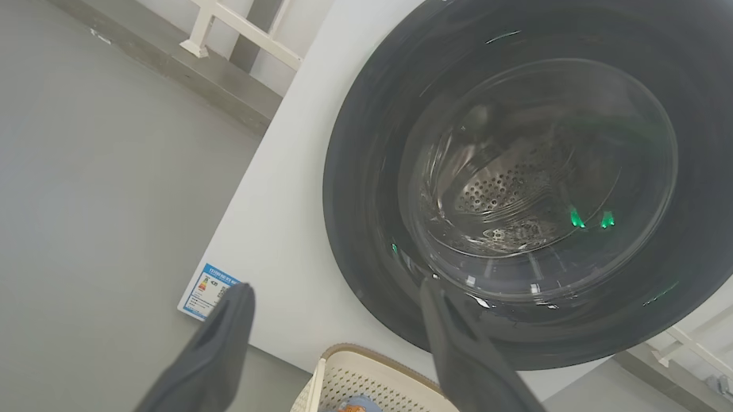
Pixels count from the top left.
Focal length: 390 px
What's the camera's distance to pixel (241, 9), in mm? A rough figure will do. Answer: 1271mm
What's the z-distance of pixel (51, 36) from the camera, in mm? A rough figure will do. Answer: 1037mm
Checking: how far is pixel (126, 78) from my camera right now, in mm? A rough figure will do. Answer: 1090mm
